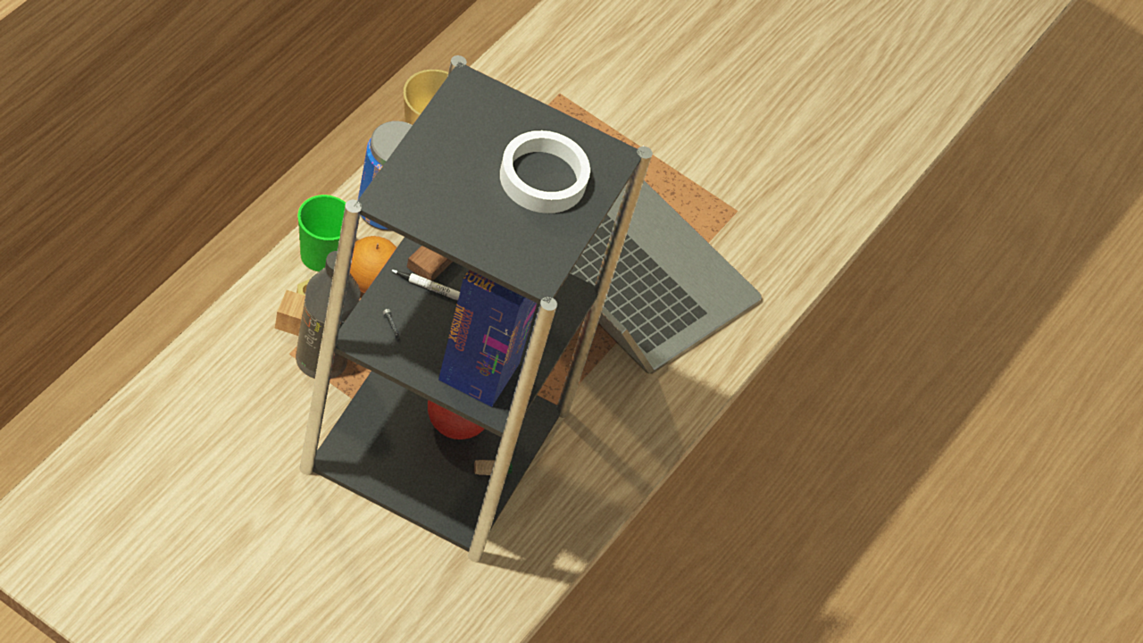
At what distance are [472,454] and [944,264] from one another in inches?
54.75

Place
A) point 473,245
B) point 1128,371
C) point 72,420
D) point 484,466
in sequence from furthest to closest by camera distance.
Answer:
1. point 1128,371
2. point 72,420
3. point 484,466
4. point 473,245

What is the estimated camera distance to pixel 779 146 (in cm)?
353.8

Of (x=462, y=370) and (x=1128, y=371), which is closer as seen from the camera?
(x=462, y=370)

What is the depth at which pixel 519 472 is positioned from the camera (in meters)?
3.131

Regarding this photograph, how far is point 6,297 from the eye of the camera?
350.9 cm

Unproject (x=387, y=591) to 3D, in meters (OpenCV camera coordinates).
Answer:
(-0.219, 0.321, 3.010)

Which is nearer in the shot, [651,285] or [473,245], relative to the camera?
[473,245]

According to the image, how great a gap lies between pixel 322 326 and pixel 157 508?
29.5 centimetres

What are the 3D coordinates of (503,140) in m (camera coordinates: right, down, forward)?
(-0.075, -0.198, 2.768)

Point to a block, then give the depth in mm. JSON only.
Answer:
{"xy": [427, 263], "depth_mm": 2949}

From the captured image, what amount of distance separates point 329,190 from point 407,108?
2.605ft

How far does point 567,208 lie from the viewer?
2.726 metres

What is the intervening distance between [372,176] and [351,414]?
0.323m

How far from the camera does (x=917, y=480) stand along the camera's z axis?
400.5 cm

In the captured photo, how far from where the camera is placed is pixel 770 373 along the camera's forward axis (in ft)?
13.370

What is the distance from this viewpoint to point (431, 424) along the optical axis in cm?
315.0

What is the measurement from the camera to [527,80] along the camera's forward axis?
11.565 feet
